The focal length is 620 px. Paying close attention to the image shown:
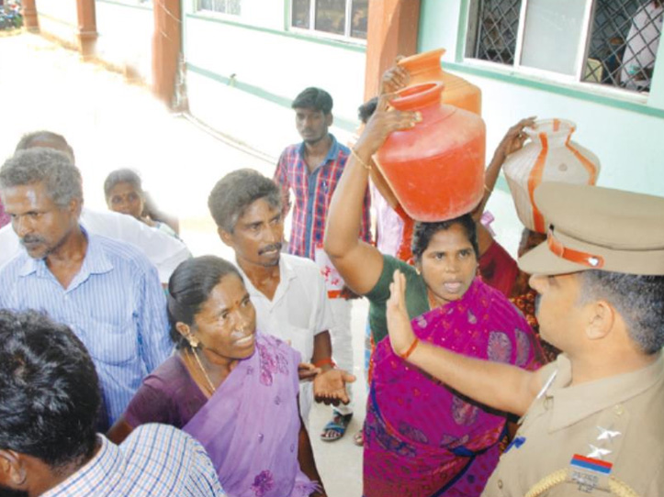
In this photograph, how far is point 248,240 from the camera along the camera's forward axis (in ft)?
7.64

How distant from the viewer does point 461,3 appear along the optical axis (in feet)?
18.1

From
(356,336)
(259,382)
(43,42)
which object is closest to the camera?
(259,382)

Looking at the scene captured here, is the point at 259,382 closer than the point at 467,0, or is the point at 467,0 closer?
the point at 259,382

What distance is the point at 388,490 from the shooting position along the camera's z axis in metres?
2.27

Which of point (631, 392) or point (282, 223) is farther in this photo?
point (282, 223)

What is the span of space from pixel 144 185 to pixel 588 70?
3323 mm

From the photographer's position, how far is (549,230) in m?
1.51

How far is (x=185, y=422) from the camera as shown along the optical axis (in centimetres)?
179

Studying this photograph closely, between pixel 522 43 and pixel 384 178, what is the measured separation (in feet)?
11.1

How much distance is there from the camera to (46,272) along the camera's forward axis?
7.10 feet

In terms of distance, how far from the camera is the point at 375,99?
3494 mm

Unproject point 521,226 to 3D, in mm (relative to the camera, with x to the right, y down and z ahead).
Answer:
(1535, -183, 5037)

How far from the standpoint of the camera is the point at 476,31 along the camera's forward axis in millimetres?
5580

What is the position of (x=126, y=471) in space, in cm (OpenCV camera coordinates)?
(-41, 44, 124)

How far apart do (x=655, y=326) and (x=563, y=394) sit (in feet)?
0.89

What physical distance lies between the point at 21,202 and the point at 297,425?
1172 millimetres

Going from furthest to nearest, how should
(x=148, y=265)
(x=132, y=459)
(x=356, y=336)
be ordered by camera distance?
(x=356, y=336), (x=148, y=265), (x=132, y=459)

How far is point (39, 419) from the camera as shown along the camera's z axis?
1.12 m

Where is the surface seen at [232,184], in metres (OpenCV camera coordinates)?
(-0.37, -0.24, 2.36)

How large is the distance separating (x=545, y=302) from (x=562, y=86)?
3782 millimetres

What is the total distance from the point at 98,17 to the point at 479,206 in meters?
16.0

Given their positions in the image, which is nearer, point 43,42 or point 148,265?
point 148,265
